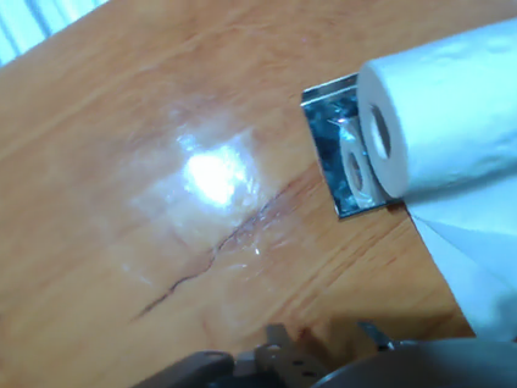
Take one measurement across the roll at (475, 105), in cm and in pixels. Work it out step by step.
Actual size ~ 8.5 cm
Opposite edges: (455, 36), (495, 172)
Apparent size = sqrt((495 - 455)**2 + (172 - 36)**2) = 142 px
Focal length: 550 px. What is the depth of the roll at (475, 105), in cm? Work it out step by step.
Distance from the camera = focal length * actual size / apparent size = 550 * 8.5 / 142 = 32.9 cm
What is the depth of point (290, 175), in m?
0.426
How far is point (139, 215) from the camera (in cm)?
43.0
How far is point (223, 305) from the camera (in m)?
0.425
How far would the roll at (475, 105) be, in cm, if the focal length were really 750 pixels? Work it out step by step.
Distance from the camera = focal length * actual size / apparent size = 750 * 8.5 / 142 = 44.9 cm
